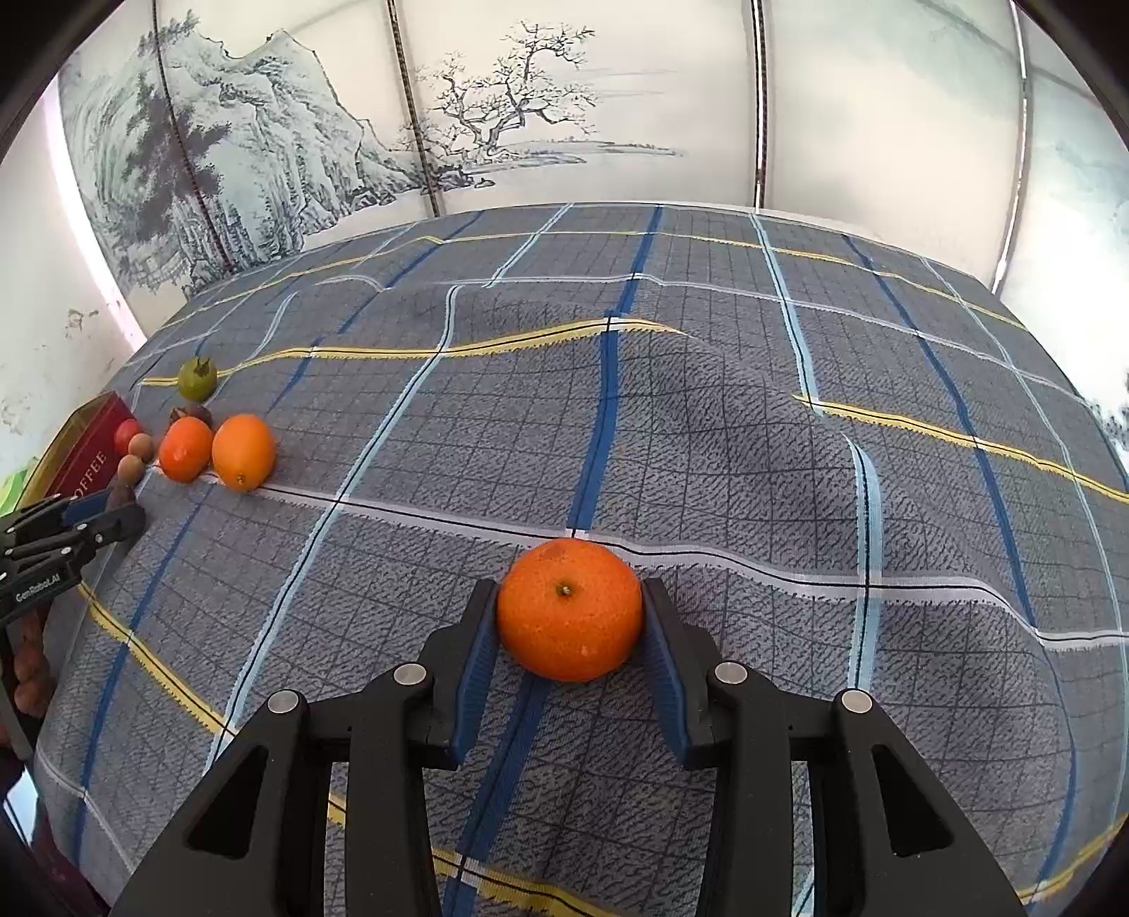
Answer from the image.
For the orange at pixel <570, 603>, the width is 0.036 meters.
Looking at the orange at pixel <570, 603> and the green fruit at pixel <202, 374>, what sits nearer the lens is the orange.
